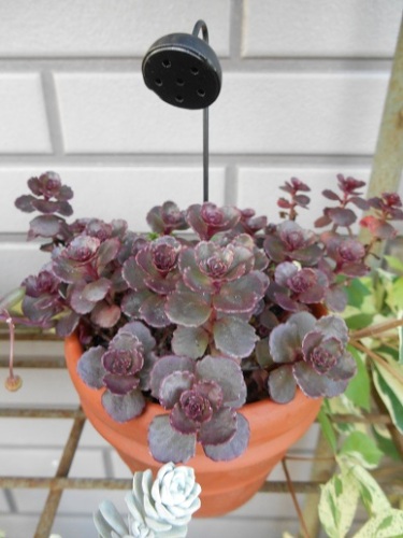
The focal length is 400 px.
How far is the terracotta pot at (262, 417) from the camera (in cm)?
26.5
